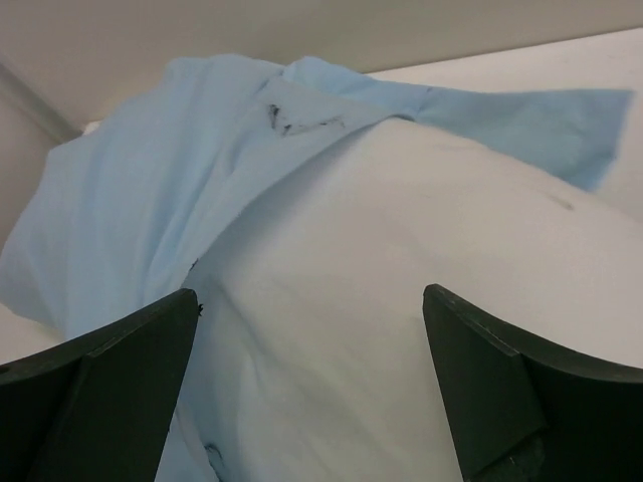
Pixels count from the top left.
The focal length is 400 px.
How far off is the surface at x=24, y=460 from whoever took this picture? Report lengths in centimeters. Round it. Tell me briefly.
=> Along the camera's viewing axis, the surface at x=24, y=460 is 7 centimeters out.
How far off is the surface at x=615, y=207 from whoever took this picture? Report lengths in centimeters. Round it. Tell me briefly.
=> Along the camera's viewing axis, the surface at x=615, y=207 is 34 centimeters out.
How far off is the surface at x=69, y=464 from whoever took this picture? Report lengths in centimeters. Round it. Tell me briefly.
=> Along the camera's viewing axis, the surface at x=69, y=464 is 8 centimeters out.
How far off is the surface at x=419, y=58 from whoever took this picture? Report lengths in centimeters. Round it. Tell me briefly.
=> Along the camera's viewing axis, the surface at x=419, y=58 is 51 centimeters out.
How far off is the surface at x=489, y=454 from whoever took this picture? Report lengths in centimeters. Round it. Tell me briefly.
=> Along the camera's viewing axis, the surface at x=489, y=454 is 9 centimeters out.
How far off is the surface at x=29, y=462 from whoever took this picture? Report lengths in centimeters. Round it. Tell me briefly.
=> Along the camera's viewing axis, the surface at x=29, y=462 is 7 centimeters out.
